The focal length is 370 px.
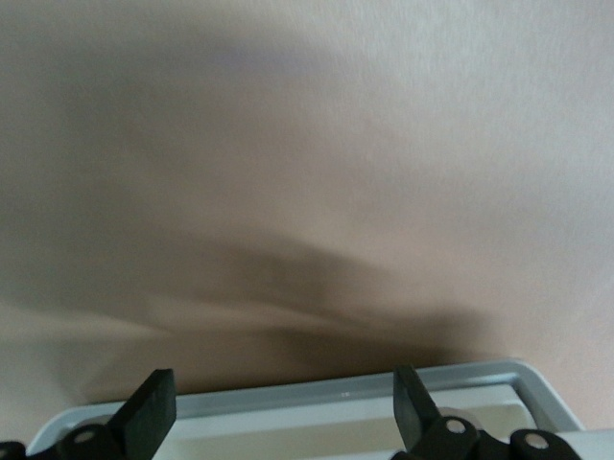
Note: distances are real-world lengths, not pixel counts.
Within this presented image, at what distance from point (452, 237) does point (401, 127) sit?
61 mm

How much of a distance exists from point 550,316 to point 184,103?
0.218 meters

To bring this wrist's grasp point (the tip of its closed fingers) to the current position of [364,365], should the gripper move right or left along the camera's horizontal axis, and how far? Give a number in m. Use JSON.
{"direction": "right", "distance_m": 0.043}

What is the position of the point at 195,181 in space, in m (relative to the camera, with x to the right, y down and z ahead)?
(-0.049, -0.023, 0.160)

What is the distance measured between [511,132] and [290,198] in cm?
9.8

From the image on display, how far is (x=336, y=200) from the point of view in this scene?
168mm

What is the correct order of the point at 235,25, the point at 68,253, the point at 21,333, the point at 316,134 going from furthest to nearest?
the point at 21,333, the point at 68,253, the point at 316,134, the point at 235,25

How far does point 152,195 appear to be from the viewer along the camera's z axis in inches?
6.38

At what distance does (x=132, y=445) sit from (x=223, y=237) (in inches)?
3.52

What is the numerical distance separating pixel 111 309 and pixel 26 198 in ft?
0.217

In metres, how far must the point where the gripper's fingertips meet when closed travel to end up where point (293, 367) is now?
0.057

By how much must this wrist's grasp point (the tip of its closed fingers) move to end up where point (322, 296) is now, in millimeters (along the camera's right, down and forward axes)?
(17, -30, 30)

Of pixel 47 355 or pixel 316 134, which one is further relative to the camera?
pixel 47 355

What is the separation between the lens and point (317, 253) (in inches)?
7.13

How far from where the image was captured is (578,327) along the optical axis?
213mm

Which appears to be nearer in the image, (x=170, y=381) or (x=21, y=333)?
(x=170, y=381)

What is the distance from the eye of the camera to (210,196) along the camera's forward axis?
16.4 cm

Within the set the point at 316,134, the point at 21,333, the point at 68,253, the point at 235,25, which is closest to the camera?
the point at 235,25

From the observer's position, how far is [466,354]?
0.723 ft

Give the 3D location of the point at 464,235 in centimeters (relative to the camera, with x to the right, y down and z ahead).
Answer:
(7.5, 0.0, 17.9)

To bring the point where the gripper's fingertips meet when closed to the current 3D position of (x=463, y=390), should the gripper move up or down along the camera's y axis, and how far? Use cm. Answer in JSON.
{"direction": "down", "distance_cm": 2.7}

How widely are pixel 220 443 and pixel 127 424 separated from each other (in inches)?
4.04

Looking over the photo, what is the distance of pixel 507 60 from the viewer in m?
0.142

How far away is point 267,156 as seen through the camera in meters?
0.156

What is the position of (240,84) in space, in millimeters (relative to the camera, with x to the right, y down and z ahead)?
(-27, -57, 142)

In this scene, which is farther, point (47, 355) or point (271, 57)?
point (47, 355)

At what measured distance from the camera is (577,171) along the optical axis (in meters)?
0.165
